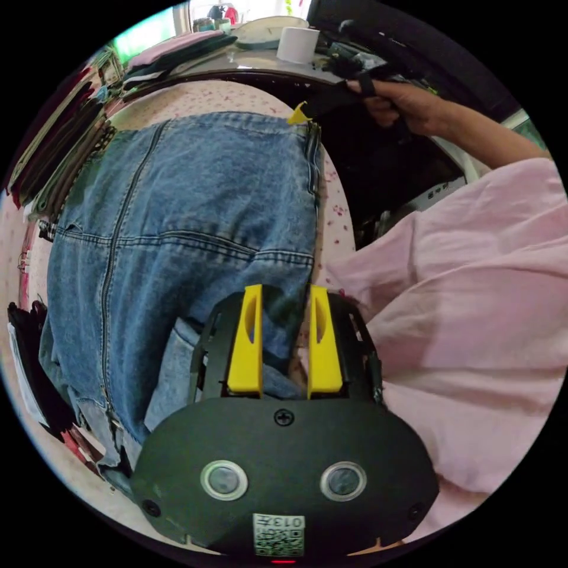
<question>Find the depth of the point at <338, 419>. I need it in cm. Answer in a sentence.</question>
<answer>That's 4.4 cm.</answer>
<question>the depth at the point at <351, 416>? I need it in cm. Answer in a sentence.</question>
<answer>I'd estimate 4.4 cm.</answer>
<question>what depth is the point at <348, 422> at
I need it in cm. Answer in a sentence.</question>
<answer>Its depth is about 4.2 cm.</answer>
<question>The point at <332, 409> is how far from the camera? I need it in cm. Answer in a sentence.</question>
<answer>The camera is 4.7 cm from the point at <332, 409>.</answer>
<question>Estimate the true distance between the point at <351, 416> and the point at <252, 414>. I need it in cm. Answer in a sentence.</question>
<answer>That's roughly 3.3 cm.</answer>
